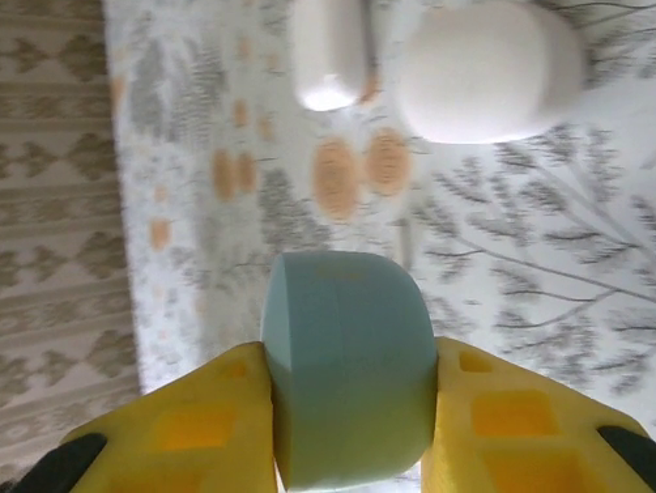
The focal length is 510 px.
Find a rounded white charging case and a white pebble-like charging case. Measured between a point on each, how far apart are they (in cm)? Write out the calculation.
Rounded white charging case: pixel (492, 71), depth ≈ 14.0 cm
White pebble-like charging case: pixel (327, 15), depth ≈ 21.5 cm
Difference in the image plane ≈ 6.2 cm
Depth difference = 21.5 − 14.0 = 7.5 cm
Straight-line distance = √(difference in the image plane² + depth difference²) = √(6.2² + 7.5²) = 9.7 cm
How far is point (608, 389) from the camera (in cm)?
14.8
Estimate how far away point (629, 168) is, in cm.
13.8
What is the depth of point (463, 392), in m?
0.07
